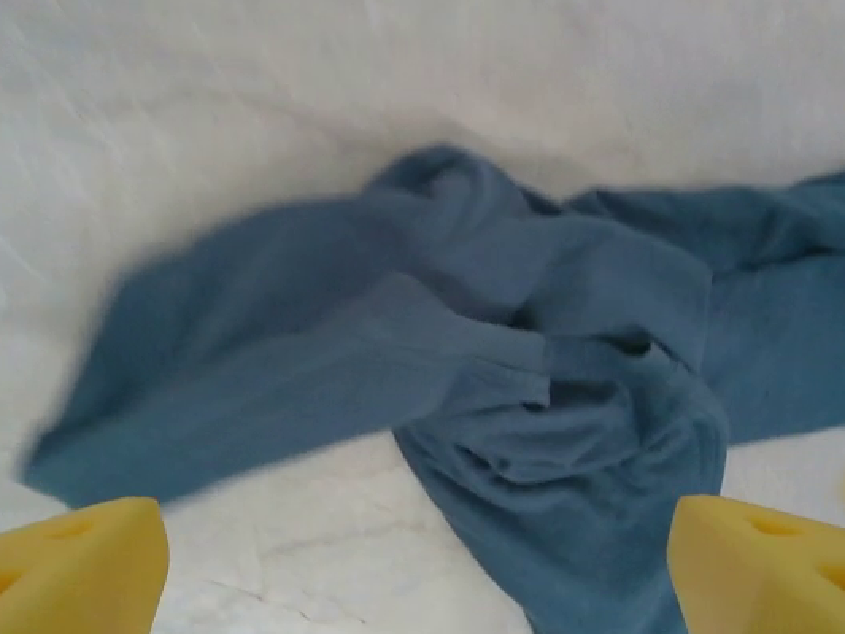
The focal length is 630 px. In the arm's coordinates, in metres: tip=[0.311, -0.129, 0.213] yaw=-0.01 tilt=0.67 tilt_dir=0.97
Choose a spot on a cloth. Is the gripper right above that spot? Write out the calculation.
Cloth: at (564, 359)
Going straight down, the gripper lands at: (243, 419)
Gap right in the picture: about 0.150 m
Gap up in the picture: about 0.020 m
Picture right, in the arm's axes = (cos(yaw), sin(yaw)) = (cos(-0.01), sin(-0.01)) = (1.000, -0.010)
Picture up, in the arm's axes = (-sin(yaw), cos(yaw)) = (0.010, 1.000)
Move = gap right * picture right + gap up * picture up = 0.150 * (1.000, -0.010) + 0.020 * (0.010, 1.000) = (0.150, 0.018) m
Target = tip + move = (0.311, -0.129) + (0.150, 0.018) = (0.461, -0.111) m
Distance to move = sqrt(0.150^2 + 0.018^2) = 0.151 m
Lined up (within 0.02 m)? 0.151 >= 0.02, so no
